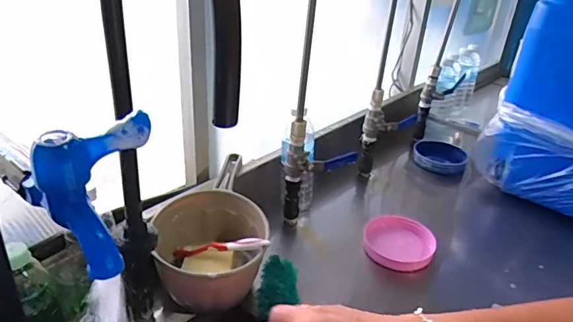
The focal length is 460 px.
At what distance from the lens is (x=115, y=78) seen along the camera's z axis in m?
0.472

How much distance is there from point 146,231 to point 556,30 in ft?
2.558

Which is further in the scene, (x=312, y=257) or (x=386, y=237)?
(x=312, y=257)

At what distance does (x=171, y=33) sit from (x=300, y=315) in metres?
0.550

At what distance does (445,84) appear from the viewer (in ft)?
4.344

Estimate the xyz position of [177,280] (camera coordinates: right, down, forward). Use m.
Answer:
(-0.141, 0.155, 0.594)

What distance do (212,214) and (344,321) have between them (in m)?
0.404

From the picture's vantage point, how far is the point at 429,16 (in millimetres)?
1258

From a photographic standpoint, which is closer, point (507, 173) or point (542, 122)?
point (542, 122)

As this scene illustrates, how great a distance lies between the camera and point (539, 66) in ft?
2.796

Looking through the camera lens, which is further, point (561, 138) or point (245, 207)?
point (561, 138)

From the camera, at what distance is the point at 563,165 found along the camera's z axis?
0.871 m

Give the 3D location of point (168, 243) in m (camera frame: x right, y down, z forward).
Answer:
(-0.187, 0.132, 0.729)

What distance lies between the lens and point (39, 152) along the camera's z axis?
0.250 meters

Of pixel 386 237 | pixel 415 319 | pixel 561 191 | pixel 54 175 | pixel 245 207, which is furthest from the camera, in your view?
pixel 561 191

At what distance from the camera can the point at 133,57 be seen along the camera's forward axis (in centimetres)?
82.5

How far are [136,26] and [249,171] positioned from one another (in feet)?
1.049

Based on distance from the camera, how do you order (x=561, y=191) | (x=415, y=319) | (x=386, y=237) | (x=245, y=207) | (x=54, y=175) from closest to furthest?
1. (x=54, y=175)
2. (x=415, y=319)
3. (x=245, y=207)
4. (x=386, y=237)
5. (x=561, y=191)

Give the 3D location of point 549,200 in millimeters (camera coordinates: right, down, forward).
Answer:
(524, 78, 915)

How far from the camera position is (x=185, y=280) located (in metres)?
0.588

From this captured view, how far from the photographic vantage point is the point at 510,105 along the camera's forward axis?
90.4 centimetres

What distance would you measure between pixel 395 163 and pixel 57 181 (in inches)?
44.25

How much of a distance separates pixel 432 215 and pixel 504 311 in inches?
26.21
